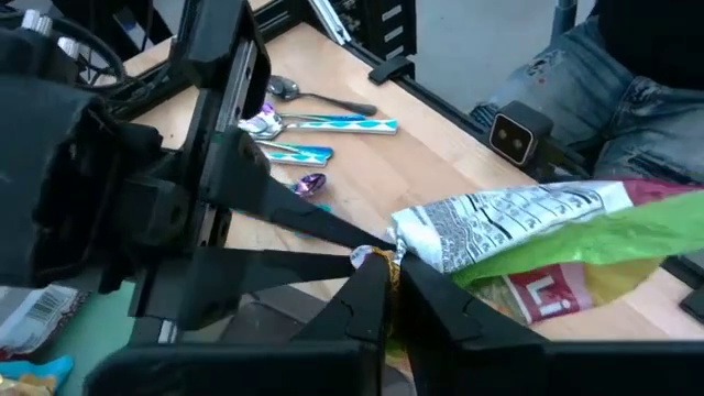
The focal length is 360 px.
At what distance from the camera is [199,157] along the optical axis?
0.472 ft

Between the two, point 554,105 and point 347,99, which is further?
point 554,105

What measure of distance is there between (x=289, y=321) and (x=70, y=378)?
0.21 metres

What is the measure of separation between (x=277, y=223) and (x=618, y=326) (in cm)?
26.8

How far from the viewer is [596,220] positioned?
0.11 meters

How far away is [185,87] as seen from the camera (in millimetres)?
546

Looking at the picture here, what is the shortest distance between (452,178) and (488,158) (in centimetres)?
4.5

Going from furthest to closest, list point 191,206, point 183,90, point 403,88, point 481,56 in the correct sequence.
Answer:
point 481,56 → point 183,90 → point 403,88 → point 191,206

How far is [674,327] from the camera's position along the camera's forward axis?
25.4cm

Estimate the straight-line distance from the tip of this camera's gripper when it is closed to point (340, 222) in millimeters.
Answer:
46

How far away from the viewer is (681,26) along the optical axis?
42.3cm

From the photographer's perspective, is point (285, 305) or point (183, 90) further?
point (183, 90)

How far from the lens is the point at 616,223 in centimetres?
11.1

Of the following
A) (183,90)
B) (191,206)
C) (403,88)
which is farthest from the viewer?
(183,90)

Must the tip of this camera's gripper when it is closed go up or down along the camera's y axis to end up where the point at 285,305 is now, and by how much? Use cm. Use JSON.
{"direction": "down", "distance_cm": 7.4}

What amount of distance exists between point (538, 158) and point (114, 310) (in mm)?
438

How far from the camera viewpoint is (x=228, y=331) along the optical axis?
1.041 feet

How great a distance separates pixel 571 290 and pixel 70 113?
0.15 meters

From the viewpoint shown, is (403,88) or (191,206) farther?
(403,88)

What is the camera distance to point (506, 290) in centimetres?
11.3

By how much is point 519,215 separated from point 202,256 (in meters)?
0.11

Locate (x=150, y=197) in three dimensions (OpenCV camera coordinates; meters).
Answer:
(-0.073, -0.002, 0.127)

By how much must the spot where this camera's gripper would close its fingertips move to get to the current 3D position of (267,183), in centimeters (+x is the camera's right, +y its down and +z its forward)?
(-4.6, -2.7, 3.7)

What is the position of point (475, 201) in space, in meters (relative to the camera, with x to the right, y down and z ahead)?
(0.040, 0.000, 0.119)

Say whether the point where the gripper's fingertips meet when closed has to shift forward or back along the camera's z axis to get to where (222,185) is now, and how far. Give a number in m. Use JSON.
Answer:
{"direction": "forward", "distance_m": 0.023}

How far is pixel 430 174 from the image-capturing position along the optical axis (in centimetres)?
37.3

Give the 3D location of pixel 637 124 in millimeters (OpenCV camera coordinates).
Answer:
(400, -109, 499)
